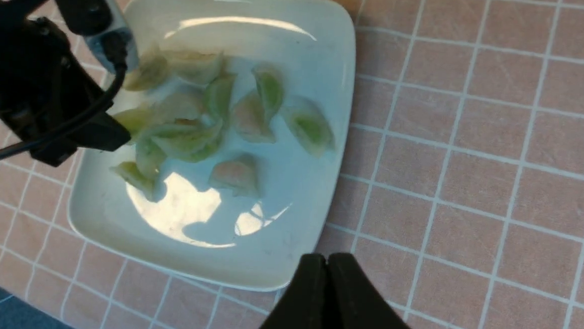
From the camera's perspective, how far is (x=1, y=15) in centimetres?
27.3

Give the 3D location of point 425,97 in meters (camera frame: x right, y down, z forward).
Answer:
(0.100, -0.050, 0.339)

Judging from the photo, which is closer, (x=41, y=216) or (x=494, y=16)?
(x=494, y=16)

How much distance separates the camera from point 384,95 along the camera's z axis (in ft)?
1.151

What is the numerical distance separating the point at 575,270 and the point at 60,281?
42.0cm

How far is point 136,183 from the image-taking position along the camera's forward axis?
1.294ft

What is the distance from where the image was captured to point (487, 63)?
32.9cm

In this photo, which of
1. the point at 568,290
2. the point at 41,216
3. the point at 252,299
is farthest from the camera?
the point at 41,216

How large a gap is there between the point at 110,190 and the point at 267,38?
0.639 ft

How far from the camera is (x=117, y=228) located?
0.407 meters

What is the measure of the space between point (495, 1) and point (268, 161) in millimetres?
210

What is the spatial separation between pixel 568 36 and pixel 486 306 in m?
0.195

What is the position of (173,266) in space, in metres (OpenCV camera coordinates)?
(-0.095, 0.082, 0.370)

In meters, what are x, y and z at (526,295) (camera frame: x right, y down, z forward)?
(0.152, 0.085, 0.290)

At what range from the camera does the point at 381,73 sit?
356 mm

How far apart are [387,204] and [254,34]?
0.187 meters

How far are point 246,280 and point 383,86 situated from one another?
0.182m

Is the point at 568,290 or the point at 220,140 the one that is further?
the point at 220,140

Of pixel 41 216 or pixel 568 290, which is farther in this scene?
pixel 41 216

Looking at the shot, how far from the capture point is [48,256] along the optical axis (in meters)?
0.439

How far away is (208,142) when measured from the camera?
1.220 feet

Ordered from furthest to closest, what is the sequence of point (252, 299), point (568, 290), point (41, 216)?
point (41, 216) > point (252, 299) > point (568, 290)

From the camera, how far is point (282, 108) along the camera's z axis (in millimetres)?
356
